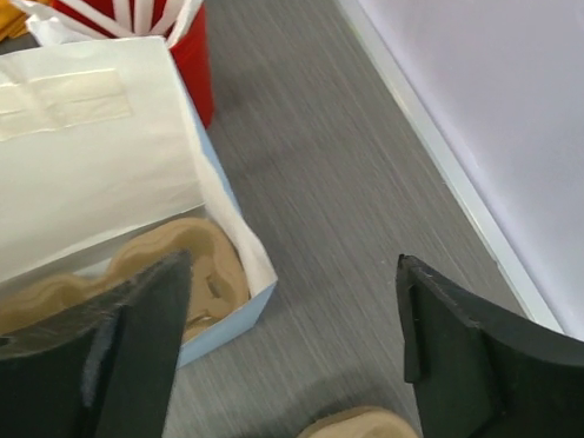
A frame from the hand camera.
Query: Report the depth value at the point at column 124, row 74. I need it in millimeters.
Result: 204 mm
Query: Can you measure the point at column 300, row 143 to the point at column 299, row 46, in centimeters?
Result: 12.0 cm
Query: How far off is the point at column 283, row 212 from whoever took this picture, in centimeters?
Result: 45.8 cm
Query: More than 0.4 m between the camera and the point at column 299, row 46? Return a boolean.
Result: true
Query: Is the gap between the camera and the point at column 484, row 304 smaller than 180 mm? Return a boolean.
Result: true
